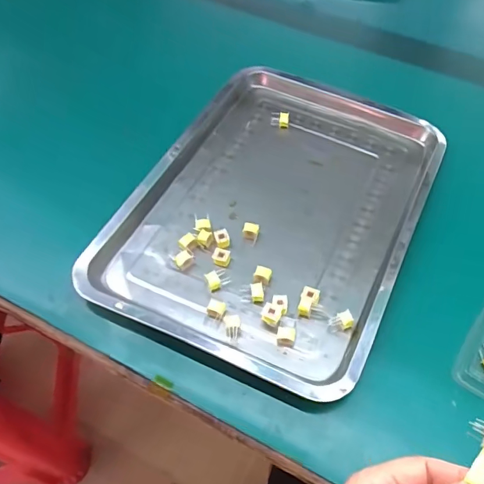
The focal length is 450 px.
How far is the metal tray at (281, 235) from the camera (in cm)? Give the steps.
Opposite edges: (75, 260), (364, 367)
Actual span ≈ 34.8 cm
Span in the image = √((364 - 75)² + (367 - 260)²) = 308 px
Distance = focal length × actual span / span in the image = 450 × 34.8 / 308 = 50.8 cm
